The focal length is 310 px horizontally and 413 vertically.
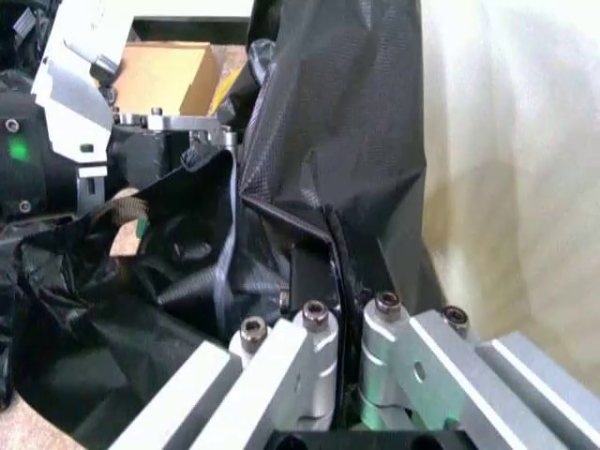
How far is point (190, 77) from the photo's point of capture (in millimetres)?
571

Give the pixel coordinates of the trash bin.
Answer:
(506, 159)

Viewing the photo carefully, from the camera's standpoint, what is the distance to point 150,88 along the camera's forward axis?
590mm

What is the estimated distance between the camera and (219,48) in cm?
64.8

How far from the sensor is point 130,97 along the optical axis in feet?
1.965

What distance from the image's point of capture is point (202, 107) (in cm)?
59.5

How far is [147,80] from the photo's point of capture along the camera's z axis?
60.1cm

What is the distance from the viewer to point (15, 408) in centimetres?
53.9

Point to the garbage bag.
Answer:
[327,123]
